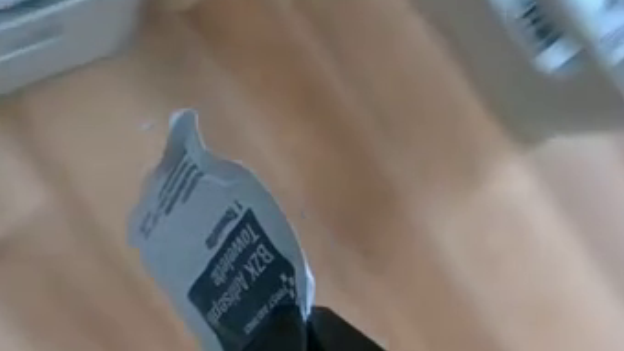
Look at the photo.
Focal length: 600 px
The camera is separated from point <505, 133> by 29 centimetres.
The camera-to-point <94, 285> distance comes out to 23 centimetres.
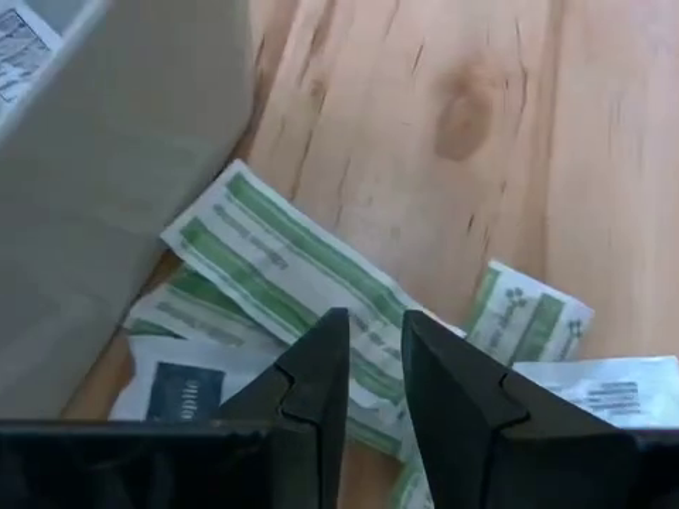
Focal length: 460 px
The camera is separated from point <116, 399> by 12 centimetres.
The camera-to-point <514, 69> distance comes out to 16 centimetres.
